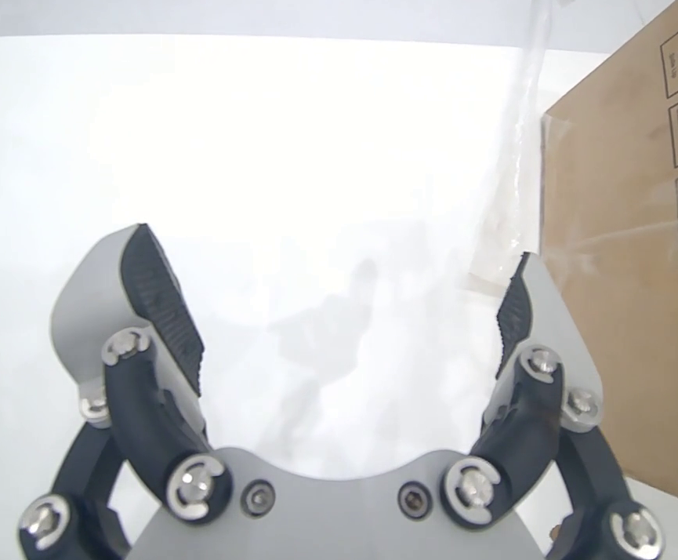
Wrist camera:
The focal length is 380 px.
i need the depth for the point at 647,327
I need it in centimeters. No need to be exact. 20 centimeters
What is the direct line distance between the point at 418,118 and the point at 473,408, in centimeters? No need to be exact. 20 centimeters
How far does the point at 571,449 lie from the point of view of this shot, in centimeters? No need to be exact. 8 centimeters
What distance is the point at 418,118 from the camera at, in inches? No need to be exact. 10 inches
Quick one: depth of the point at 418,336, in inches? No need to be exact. 10 inches
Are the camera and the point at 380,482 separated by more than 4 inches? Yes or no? no
